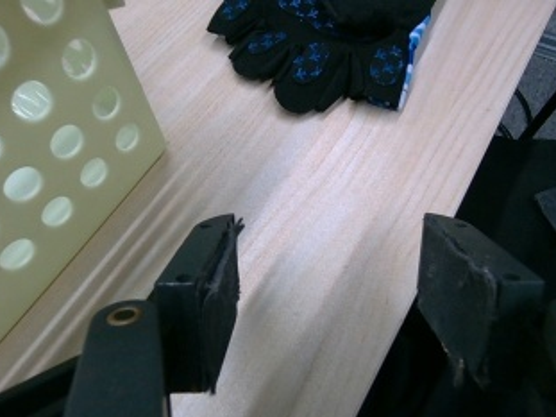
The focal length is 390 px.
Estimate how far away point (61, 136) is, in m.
0.099
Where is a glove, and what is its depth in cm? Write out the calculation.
Location: (328, 58)
Edges: (229, 56), (412, 56)
Size in pixels = 412 − 229 = 183 px
Actual size ≈ 7.4 cm
Distance from the camera = focal length × actual size ÷ size in pixels = 390 × 7.4 ÷ 183 = 15.8 cm
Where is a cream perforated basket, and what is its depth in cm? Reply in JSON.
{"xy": [42, 140], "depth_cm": 9.4}
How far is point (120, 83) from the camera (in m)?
0.108
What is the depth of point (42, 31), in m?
0.082
